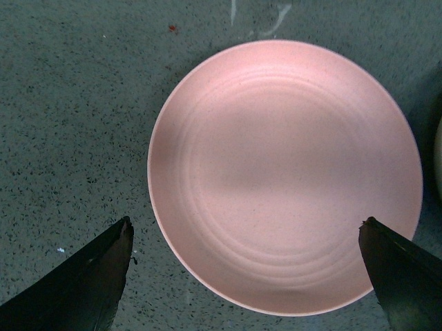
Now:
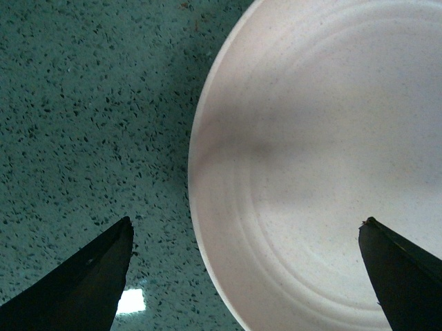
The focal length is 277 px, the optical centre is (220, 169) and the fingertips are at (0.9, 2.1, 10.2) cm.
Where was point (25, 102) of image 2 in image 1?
[65, 105]
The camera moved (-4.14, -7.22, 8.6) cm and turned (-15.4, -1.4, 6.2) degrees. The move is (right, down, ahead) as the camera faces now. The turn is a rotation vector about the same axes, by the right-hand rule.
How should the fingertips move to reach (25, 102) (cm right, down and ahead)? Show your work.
Match in image 1: (65, 105)
Lens distortion: small
Without the rotation = (65, 105) rotated by (15.4, 1.4, -6.2) degrees = (49, 40)
Shift in y = 40 − 102 = -62 px
Pixels from centre = 40 − 169 = -129 px
Depth = (focal length × move down − pixels from centre × move ahead) / shift = (277 × (-7.22) − (-129) × 8.6) / (-62) = (-1999.94 − (-1109.4)) / (-62) = -890.54 / (-62) = 14.4 cm
Right of the camera ≈ -10.3 cm
Down from the camera ≈ -3.5 cm
Offset = (right, down, depth) − fingertips = (-10.3, -3.5, 14.4) − (0.9, 2.1, 10.2) = (-11.2, -5.6, 4.2) cm
If I closed now, would that point be between the fingertips? no
